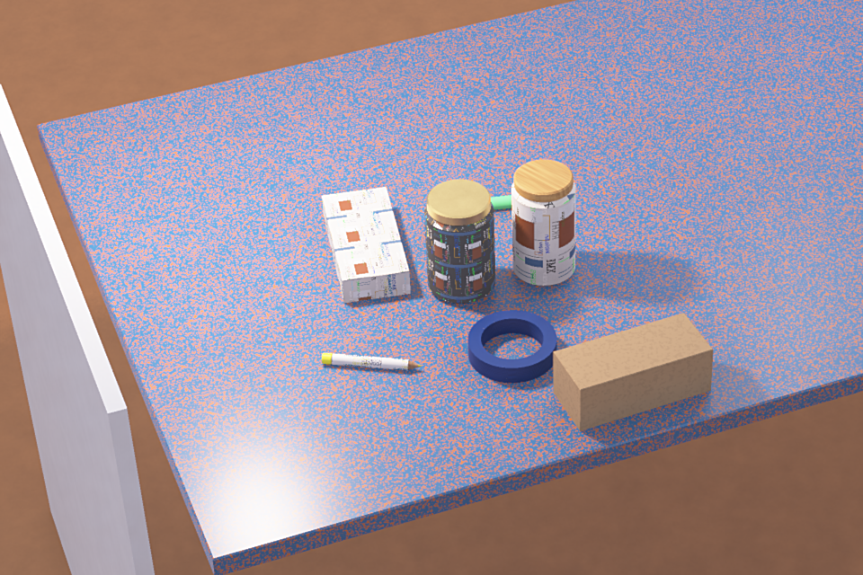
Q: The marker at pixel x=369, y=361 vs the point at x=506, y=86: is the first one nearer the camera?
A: yes
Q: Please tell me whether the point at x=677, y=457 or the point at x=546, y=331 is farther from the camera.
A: the point at x=677, y=457
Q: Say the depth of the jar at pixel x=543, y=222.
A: about 2.72 meters
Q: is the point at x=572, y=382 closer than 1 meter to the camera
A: no
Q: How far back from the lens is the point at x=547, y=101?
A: about 3.11 meters
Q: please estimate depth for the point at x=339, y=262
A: about 2.78 meters
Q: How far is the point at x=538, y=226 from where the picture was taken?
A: about 2.72 meters
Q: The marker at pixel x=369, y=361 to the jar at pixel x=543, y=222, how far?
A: about 0.28 meters
